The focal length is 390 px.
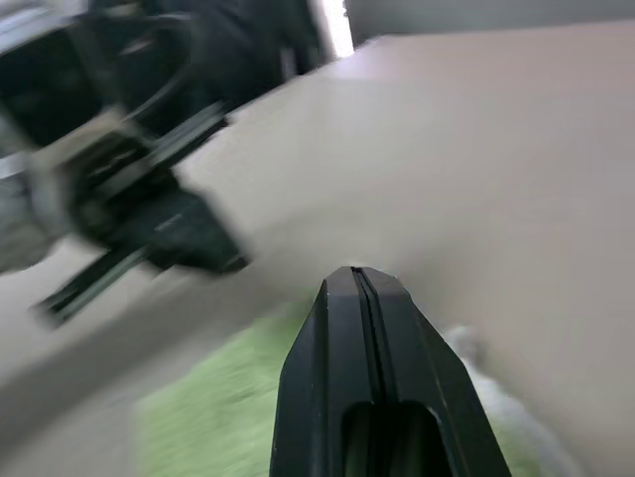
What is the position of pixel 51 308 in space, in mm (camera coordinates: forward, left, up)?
(173, 117, -30)

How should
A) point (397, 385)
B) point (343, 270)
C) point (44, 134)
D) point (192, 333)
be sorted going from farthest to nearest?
point (192, 333)
point (44, 134)
point (343, 270)
point (397, 385)

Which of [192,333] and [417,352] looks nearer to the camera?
[417,352]

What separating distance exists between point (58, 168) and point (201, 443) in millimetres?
136

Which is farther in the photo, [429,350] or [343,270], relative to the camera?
[343,270]

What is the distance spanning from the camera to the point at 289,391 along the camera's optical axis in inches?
2.54

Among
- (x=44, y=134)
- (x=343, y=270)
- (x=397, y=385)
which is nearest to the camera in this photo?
(x=397, y=385)

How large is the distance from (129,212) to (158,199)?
14mm

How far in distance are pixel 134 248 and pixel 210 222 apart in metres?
0.04

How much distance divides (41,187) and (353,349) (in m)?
0.17

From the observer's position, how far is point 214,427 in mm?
177

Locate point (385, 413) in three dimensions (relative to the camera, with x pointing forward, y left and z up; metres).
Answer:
(0.059, -0.011, -0.026)

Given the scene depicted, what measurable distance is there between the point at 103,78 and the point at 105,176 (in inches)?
1.63

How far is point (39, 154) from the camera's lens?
0.523 ft

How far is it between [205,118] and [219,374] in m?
0.13

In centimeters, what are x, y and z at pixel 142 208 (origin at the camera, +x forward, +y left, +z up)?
(18.5, 8.1, 1.6)

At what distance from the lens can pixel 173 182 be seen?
0.624 feet

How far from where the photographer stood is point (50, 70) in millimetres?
145

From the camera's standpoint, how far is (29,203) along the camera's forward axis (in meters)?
0.22

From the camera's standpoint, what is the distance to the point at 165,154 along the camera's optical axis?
182 millimetres

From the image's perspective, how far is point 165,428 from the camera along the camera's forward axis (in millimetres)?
190

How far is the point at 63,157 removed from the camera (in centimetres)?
16.5

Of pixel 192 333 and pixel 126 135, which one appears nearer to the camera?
pixel 126 135
